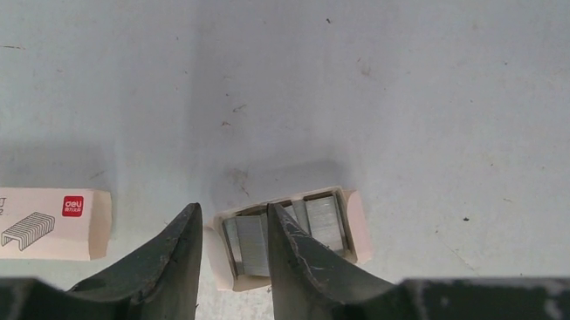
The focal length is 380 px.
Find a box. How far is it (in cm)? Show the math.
Location: (28, 223)
Opposite edges: (37, 258), (38, 188)
Size in pixels = √((38 − 37)² + (258 − 188)²) = 70 px
Actual size ≈ 2.8 cm
Distance from the camera = focal length × actual size ÷ size in pixels = 380 × 2.8 ÷ 70 = 15.2 cm
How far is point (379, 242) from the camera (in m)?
0.165
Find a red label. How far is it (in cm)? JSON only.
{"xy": [72, 201], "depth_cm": 15.2}
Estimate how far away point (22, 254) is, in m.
0.150
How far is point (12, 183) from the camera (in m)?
0.172
